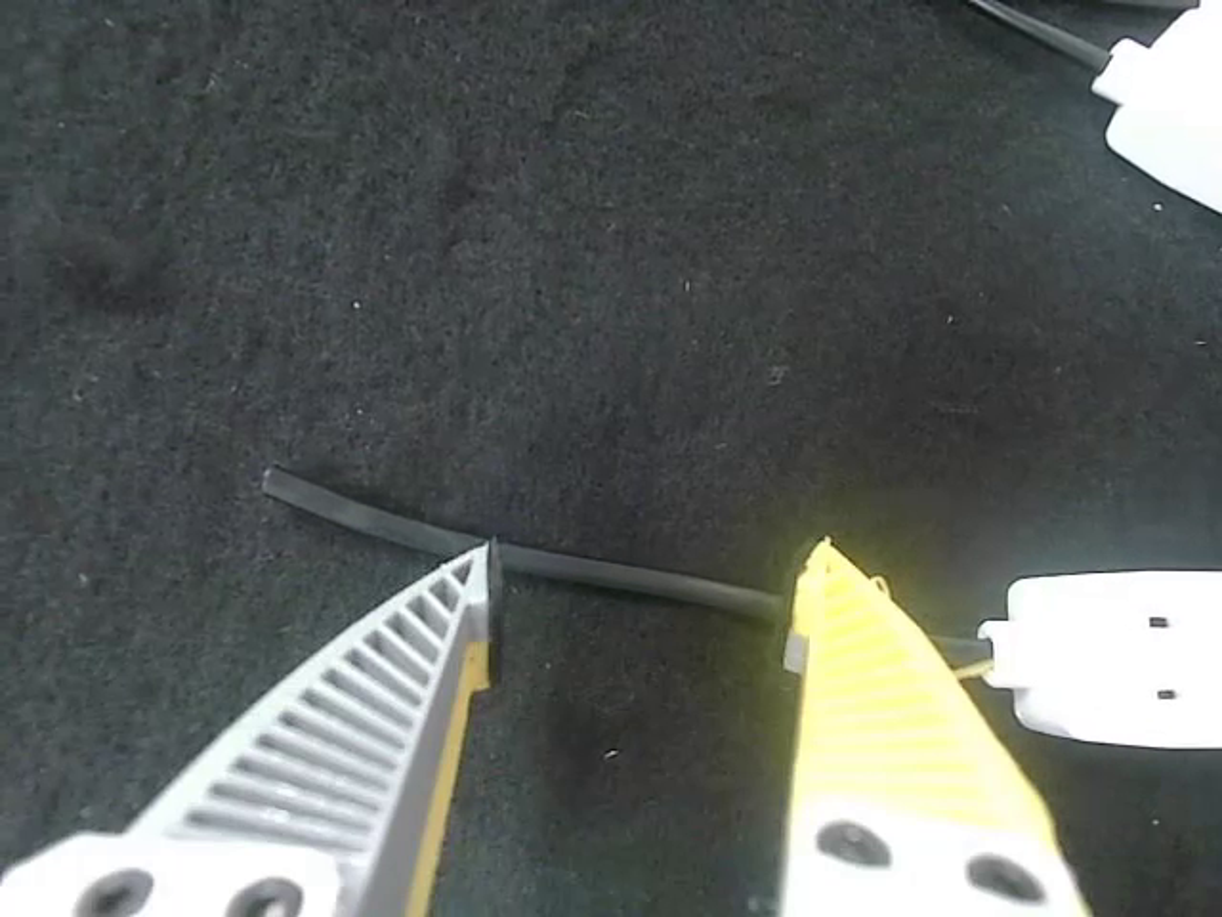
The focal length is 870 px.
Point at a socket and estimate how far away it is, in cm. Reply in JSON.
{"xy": [1110, 654], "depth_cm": 14.6}
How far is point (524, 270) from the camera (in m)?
0.17
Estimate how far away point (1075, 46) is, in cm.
18.8
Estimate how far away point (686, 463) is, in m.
0.16
